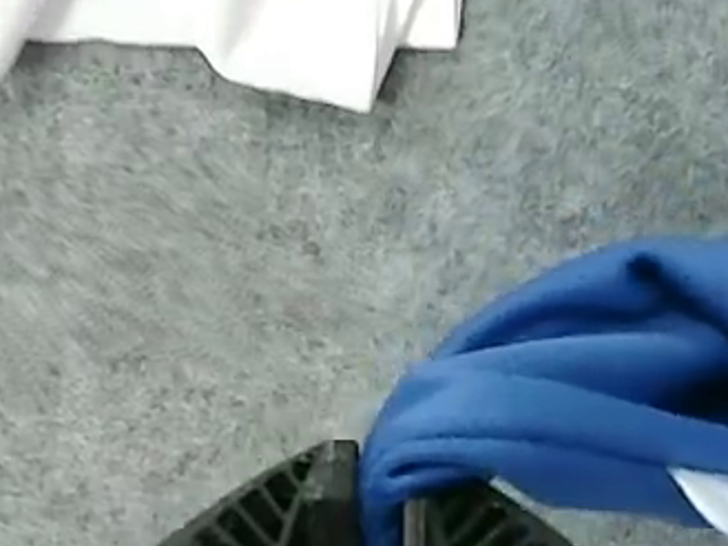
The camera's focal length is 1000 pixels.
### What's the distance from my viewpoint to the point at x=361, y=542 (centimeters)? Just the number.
12.5

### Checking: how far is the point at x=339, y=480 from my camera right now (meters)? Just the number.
0.125

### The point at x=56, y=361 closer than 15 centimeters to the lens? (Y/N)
N

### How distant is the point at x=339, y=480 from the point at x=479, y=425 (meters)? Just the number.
0.019

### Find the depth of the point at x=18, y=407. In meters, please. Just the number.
0.229

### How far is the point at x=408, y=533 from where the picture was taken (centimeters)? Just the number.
12.1

